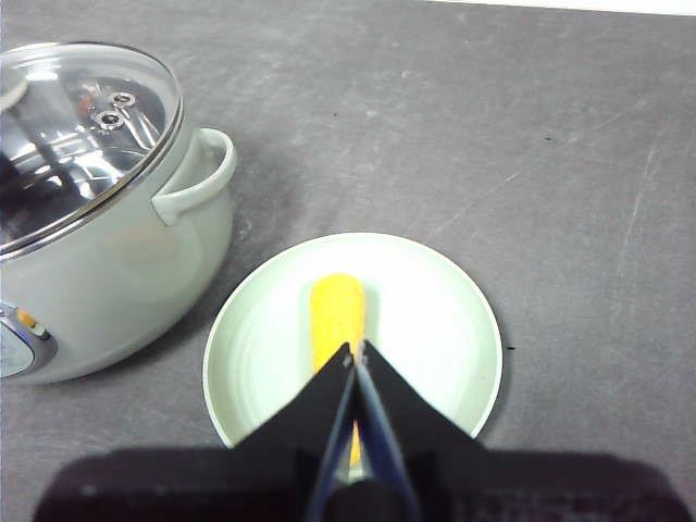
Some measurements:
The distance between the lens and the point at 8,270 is 26.1 centimeters.
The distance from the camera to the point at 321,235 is 44.0 centimeters.
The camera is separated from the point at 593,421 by 31.4 centimeters.
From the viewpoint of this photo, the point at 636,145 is 47.6 centimeters away.
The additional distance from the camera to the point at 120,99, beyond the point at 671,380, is 7.2 centimeters.
